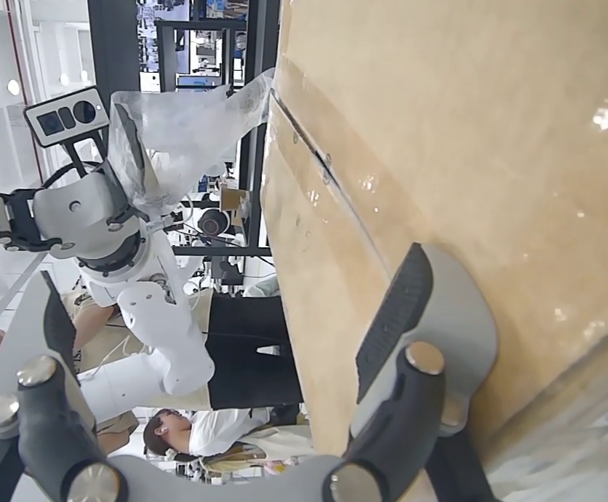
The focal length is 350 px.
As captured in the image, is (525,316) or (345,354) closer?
(525,316)

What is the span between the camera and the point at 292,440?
1.374m

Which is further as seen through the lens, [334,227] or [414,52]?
[334,227]

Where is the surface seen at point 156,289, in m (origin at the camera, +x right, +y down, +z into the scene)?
(-0.170, 0.047, 0.385)

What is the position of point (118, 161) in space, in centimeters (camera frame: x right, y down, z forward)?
(-11.8, -5.6, 20.6)

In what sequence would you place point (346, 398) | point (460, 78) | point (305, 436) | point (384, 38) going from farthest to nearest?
1. point (305, 436)
2. point (346, 398)
3. point (384, 38)
4. point (460, 78)

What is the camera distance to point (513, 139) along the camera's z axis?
82 millimetres

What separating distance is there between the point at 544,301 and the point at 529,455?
3.9 centimetres

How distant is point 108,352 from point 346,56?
3.220ft

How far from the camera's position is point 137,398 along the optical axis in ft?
1.858

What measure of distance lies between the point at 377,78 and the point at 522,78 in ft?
0.211

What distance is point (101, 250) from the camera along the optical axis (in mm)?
267

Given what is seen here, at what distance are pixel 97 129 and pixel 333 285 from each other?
24.2 centimetres

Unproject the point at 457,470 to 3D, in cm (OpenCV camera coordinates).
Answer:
(3.1, 4.5, 7.8)

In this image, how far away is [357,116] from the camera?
149mm

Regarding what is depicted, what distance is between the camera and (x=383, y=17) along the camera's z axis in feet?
0.407

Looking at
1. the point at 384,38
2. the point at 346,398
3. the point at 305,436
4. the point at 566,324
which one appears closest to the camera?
the point at 566,324

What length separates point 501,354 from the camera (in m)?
0.086

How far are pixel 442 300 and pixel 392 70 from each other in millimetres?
81

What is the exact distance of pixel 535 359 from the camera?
0.078m

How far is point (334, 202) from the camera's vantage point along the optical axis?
0.179 meters

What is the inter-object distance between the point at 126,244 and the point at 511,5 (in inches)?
11.75

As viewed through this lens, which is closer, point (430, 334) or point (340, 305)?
point (430, 334)
